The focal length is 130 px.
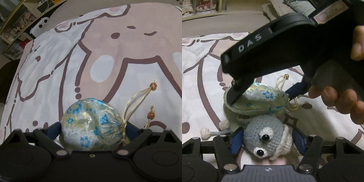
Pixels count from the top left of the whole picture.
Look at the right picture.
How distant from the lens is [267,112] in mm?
155

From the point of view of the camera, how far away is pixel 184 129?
0.143 meters

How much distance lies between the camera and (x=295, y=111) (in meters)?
0.219

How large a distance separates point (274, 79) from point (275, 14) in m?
0.721

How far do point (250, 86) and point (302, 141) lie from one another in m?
0.105

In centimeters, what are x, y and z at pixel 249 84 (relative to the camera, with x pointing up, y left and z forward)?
(0.7, 2.3, 12.6)

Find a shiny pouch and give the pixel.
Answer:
[258, 102]

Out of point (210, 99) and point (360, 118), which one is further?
point (210, 99)

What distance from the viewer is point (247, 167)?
0.058m

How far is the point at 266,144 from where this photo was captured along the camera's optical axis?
11.7 cm

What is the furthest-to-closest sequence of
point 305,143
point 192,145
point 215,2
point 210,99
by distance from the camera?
point 215,2, point 210,99, point 305,143, point 192,145

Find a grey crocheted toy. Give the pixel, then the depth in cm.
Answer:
(267, 136), 11.7 cm

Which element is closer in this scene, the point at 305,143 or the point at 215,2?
the point at 305,143

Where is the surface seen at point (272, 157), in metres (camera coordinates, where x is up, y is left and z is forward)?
(-0.072, 0.001, 0.124)

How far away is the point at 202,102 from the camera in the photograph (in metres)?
0.188

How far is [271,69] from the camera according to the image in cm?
11.9

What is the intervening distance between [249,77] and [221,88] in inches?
4.88

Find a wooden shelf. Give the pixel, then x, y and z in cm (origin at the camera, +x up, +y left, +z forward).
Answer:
(183, 10), at (65.2, 68.1, 65.7)

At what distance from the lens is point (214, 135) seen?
149 mm

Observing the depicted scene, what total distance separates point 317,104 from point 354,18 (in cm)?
18.8
